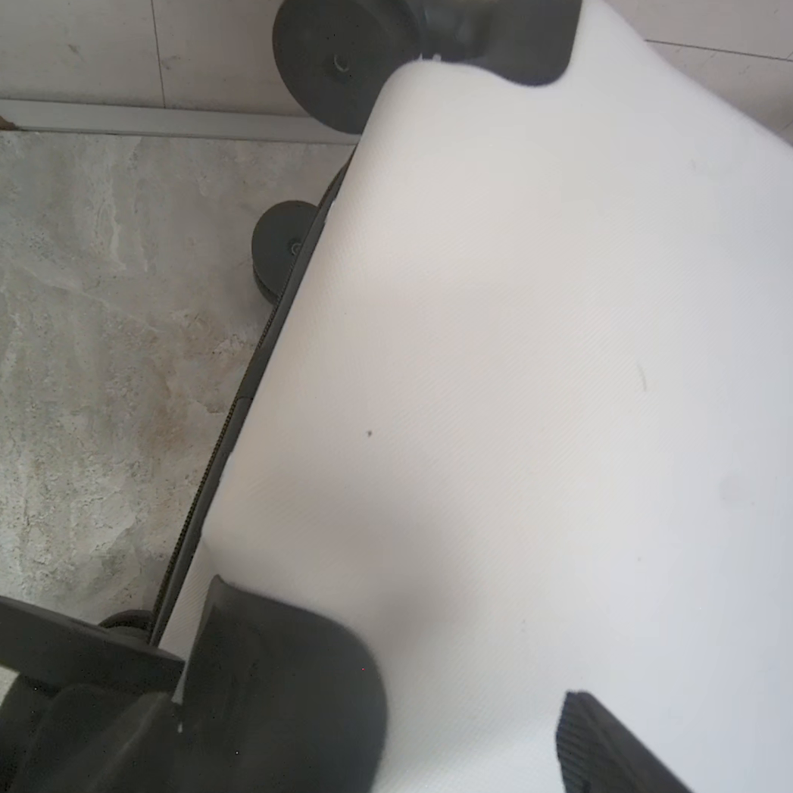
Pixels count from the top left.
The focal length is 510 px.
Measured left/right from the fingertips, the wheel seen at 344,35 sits 0.011 metres left.
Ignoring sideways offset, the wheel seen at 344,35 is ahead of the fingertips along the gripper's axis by 0.158 metres.
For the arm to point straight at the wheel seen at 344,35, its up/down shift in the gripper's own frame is 0.119 metres up.
